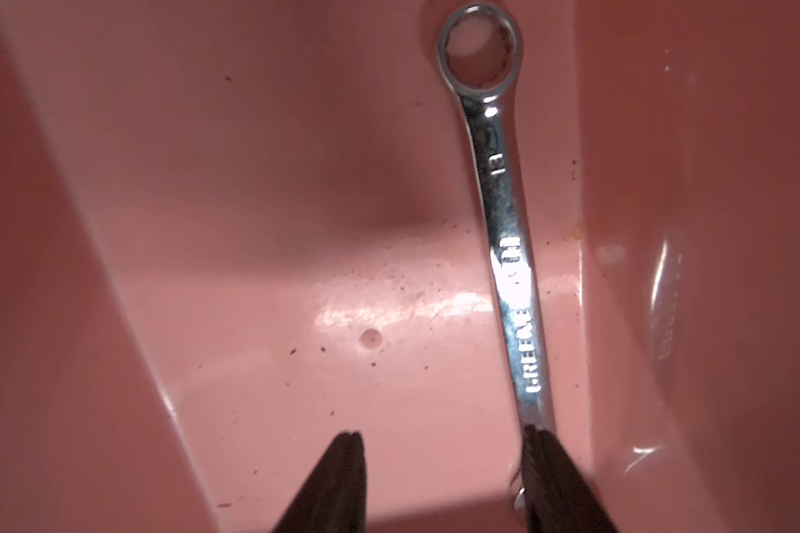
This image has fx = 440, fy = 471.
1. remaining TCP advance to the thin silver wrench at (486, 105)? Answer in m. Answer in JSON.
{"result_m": 0.047}
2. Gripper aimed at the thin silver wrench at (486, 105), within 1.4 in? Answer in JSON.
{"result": false}
